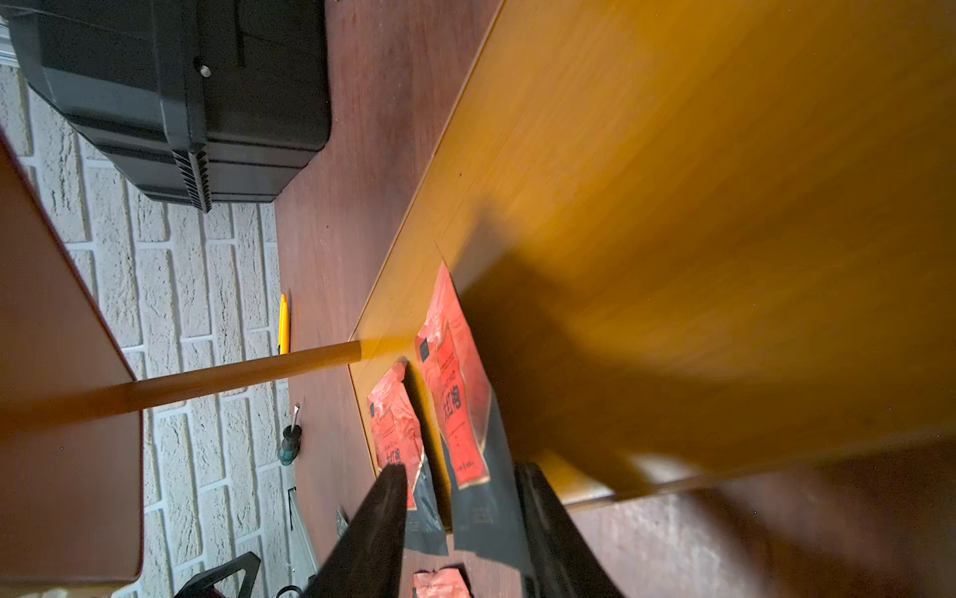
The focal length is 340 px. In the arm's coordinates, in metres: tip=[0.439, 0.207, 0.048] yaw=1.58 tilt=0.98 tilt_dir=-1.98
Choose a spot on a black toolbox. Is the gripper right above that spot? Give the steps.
Black toolbox: at (190, 85)
Where the gripper would land: (489, 472)
Gap right in the image ≈ -0.231 m
Gap up in the image ≈ 0.162 m
Image right, in the arm's axes = (cos(yaw), sin(yaw)) = (cos(1.58), sin(1.58)) = (-0.009, 1.000)
Image up, in the arm's axes = (-sin(yaw), cos(yaw)) = (-1.000, -0.009)
Move = gap right × image right + gap up × image up = -0.231 × (-0.009, 1.000) + 0.162 × (-1.000, -0.009) = (-0.160, -0.232) m
Goal = tip + move = (0.439, 0.207) + (-0.160, -0.232) = (0.279, -0.025) m
Length of the move = √((-0.160)² + (-0.232)²) = 0.282 m
Lined up (within 0.02 m)? 0.282 ≥ 0.02, so no
